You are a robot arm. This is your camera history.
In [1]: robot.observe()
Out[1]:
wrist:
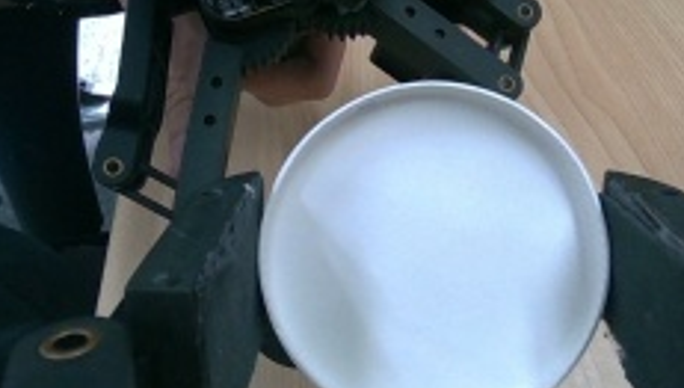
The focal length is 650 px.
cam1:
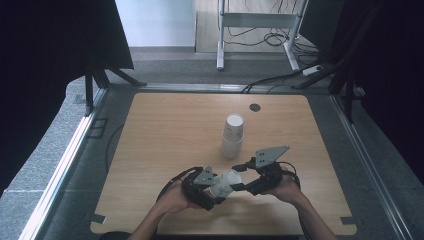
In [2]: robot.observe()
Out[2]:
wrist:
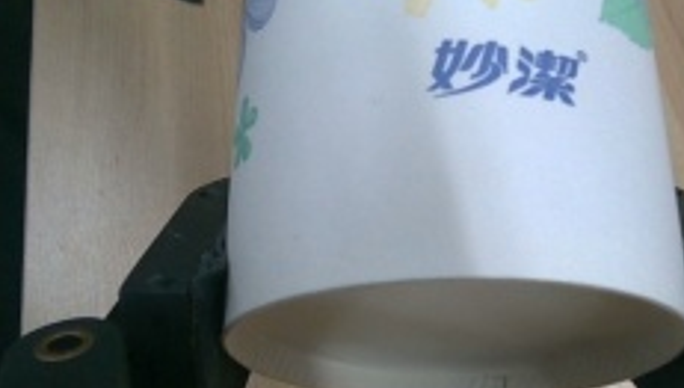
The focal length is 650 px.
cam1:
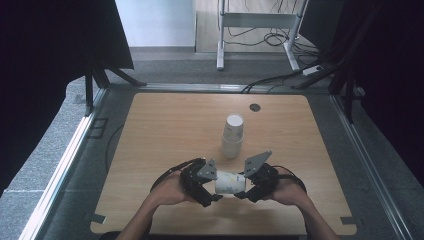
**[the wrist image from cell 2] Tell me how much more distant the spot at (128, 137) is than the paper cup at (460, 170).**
5.9 inches.

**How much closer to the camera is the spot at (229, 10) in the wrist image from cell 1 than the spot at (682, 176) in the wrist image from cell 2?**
1.3 inches.

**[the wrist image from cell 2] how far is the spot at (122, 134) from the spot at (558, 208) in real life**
7.0 inches.

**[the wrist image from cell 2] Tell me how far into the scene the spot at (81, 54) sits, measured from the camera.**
8.8 inches.

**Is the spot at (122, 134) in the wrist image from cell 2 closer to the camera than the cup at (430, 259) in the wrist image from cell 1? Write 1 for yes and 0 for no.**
0

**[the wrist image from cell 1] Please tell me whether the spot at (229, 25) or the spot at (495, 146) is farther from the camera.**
The spot at (229, 25).

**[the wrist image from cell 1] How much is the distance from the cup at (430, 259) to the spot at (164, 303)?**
1.5 inches.

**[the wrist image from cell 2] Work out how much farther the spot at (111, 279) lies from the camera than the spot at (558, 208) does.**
5.3 inches.

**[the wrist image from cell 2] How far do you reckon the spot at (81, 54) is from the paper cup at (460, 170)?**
7.8 inches.

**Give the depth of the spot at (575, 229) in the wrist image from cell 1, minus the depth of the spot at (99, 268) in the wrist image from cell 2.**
-4.2 inches.

